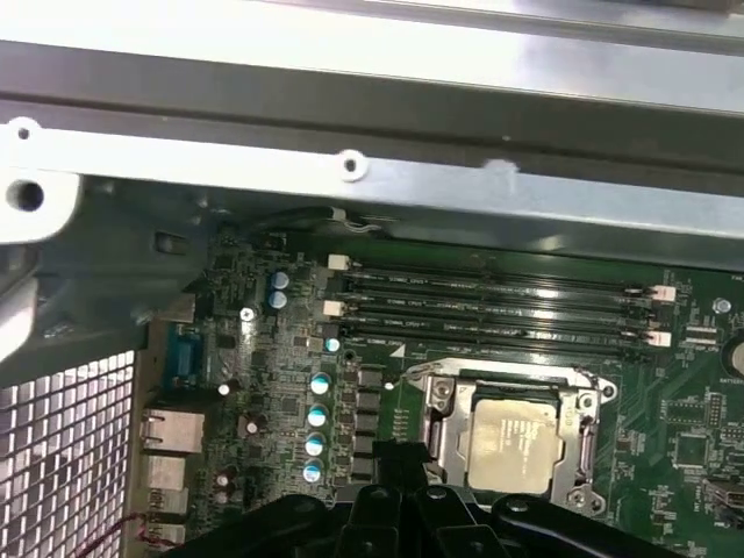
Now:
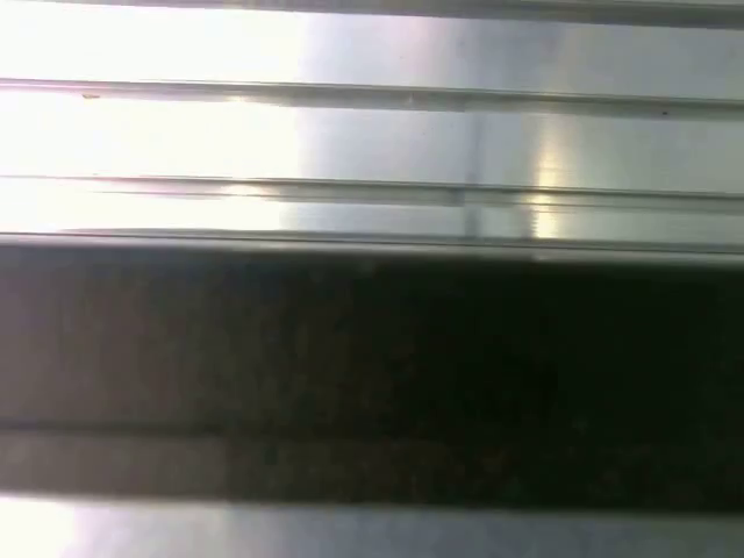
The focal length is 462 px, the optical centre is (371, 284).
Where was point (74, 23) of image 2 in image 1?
[234, 19]
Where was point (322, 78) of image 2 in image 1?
[422, 74]
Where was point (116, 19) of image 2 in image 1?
[267, 17]
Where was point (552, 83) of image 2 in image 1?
[602, 90]
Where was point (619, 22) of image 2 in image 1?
[656, 45]
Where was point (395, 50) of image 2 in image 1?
[481, 56]
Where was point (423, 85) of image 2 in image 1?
[501, 85]
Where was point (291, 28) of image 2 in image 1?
[401, 33]
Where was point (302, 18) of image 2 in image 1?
[410, 26]
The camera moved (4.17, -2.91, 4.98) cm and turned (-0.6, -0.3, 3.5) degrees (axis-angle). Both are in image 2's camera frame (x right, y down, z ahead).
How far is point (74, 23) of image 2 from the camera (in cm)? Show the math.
Match in image 1: (234, 19)
Lens distortion: small
With the camera's turn undone = (234, 19) rotated by (0.6, 0.3, -3.5) degrees = (220, 22)
Disparity in x = 220 − 74 = 146 px
Pixels from centre = 220 − 371 = -151 px
Depth = (focal length × move right − pixels from centre × move ahead) ÷ disparity = (462 × 4.17 − (-151) × 4.98) ÷ 146 = (1926.54 − (-751.98)) ÷ 146 = 2678.52 ÷ 146 = 18.3 cm
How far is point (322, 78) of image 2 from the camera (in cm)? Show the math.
Match in image 1: (422, 74)
Lens distortion: small
With the camera's turn undone = (422, 74) rotated by (0.6, 0.3, -3.5) degrees = (412, 65)
Disparity in x = 412 − 322 = 90 px
Pixels from centre = 412 − 371 = 41 px
Depth = (focal length × move right − pixels from centre × move ahead) ÷ disparity = (462 × 4.17 − 41 × 4.98) ÷ 90 = (1926.54 − 204.18) ÷ 90 = 1722.36 ÷ 90 = 19.1 cm
